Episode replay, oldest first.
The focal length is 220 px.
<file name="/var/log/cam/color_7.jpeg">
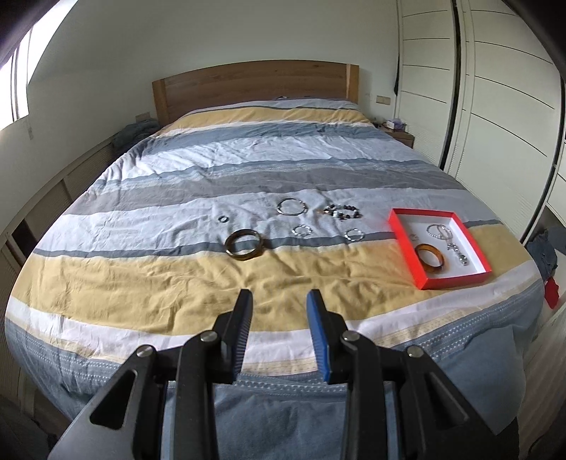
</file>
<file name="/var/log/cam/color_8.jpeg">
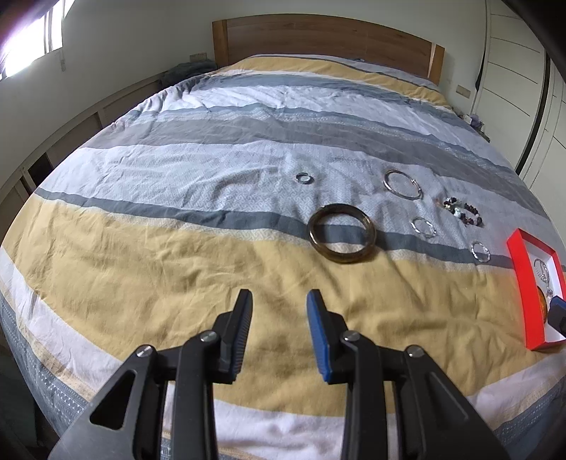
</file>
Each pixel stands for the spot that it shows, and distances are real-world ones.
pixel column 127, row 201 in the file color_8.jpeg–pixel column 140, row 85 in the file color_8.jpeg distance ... 1610 millimetres.
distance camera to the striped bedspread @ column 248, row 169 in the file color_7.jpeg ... 700 millimetres.
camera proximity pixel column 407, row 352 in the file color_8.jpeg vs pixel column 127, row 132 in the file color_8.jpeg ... Pixel column 407, row 352 in the file color_8.jpeg.
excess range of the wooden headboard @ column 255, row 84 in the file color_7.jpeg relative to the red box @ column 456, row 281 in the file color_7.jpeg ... 1213 millimetres.
